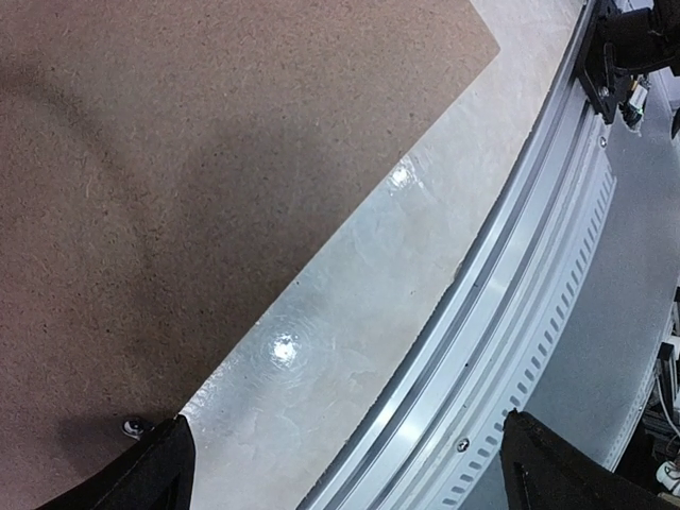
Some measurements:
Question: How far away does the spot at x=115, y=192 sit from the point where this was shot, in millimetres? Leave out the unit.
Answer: 76

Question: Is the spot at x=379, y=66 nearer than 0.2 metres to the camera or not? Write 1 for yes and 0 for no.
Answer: 1

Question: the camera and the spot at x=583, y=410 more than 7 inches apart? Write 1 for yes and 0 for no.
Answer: 1

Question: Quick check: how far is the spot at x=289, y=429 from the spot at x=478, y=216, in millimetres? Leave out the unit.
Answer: 155

